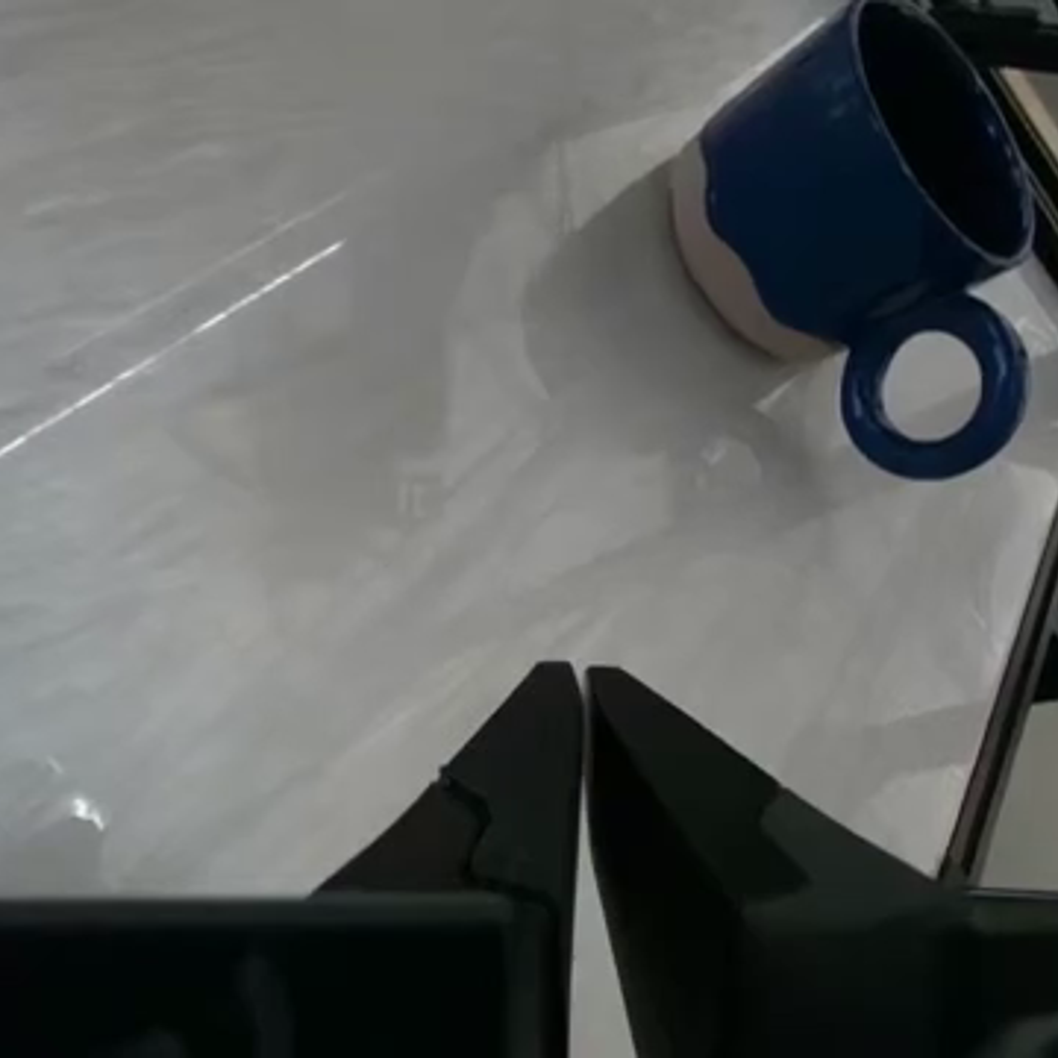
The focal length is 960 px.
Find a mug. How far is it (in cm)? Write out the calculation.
Location: (850, 180)
Opposite edges: (759, 80), (1021, 409)
Apparent span = √((1021 − 759)² + (409 − 80)²) = 421 px
Physical span ≈ 14.9 cm
Distance = focal length × physical span ÷ apparent span = 960 × 14.9 ÷ 421 = 34.0 cm
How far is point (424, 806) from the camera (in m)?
0.071
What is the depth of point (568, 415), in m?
0.311
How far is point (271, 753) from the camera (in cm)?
22.3
